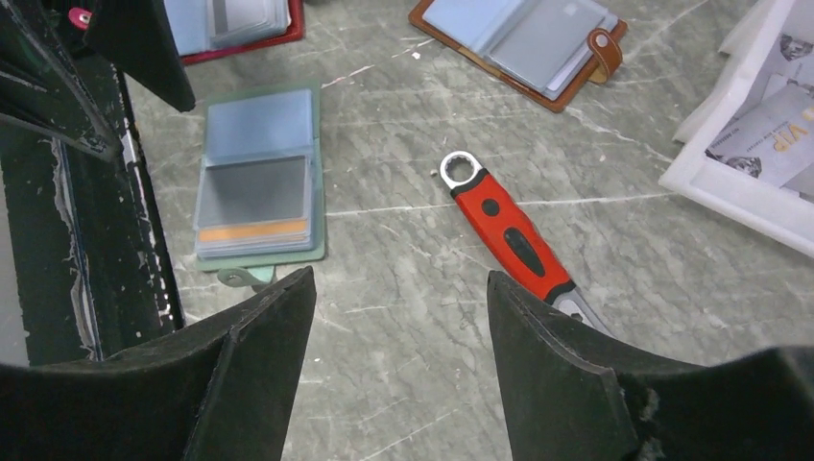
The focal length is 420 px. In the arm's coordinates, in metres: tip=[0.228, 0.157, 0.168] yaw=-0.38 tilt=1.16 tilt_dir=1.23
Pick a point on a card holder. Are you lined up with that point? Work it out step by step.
Card holder: pixel (479, 23)
Spot straight below the gripper: (430, 317)
Error right in the image ~ 0.046 m
Error up in the image ~ 0.243 m
Image right, in the arm's axes = (cos(yaw), sin(yaw)) = (cos(-0.38), sin(-0.38)) = (0.929, -0.371)
Image up, in the arm's axes = (-sin(yaw), cos(yaw)) = (0.371, 0.929)
Move = error right * image right + error up * image up = 0.046 * (0.929, -0.371) + 0.243 * (0.371, 0.929) = (0.133, 0.209) m
Target = tip + move = (0.228, 0.157) + (0.133, 0.209) = (0.361, 0.366) m
Distance to move = sqrt(0.133**2 + 0.209**2) = 0.248 m
Lined up (within 0.02 m)? 0.248 >= 0.02, so no
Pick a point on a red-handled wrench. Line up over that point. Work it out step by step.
Red-handled wrench: pixel (501, 223)
Spot straight below the gripper: (430, 317)
Error right in the image ~ 0.054 m
Error up in the image ~ 0.065 m
Image right, in the arm's axes = (cos(yaw), sin(yaw)) = (cos(-0.38), sin(-0.38)) = (0.929, -0.371)
Image up, in the arm's axes = (-sin(yaw), cos(yaw)) = (0.371, 0.929)
Move = error right * image right + error up * image up = 0.054 * (0.929, -0.371) + 0.065 * (0.371, 0.929) = (0.074, 0.040) m
Target = tip + move = (0.228, 0.157) + (0.074, 0.040) = (0.302, 0.197) m
Distance to move = sqrt(0.074**2 + 0.040**2) = 0.084 m
Lined up before the move (within 0.02 m)? 0.084 >= 0.02, so no
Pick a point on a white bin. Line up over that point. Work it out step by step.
White bin: pixel (725, 189)
Spot straight below the gripper: (430, 317)
Error right in the image ~ 0.196 m
Error up in the image ~ 0.076 m
Image right, in the arm's axes = (cos(yaw), sin(yaw)) = (cos(-0.38), sin(-0.38)) = (0.929, -0.371)
Image up, in the arm's axes = (-sin(yaw), cos(yaw)) = (0.371, 0.929)
Move = error right * image right + error up * image up = 0.196 * (0.929, -0.371) + 0.076 * (0.371, 0.929) = (0.210, -0.002) m
Target = tip + move = (0.228, 0.157) + (0.210, -0.002) = (0.438, 0.155) m
Distance to move = sqrt(0.210**2 + (-0.002)**2) = 0.210 m
Lined up before the move (within 0.02 m)? 0.210 >= 0.02, so no
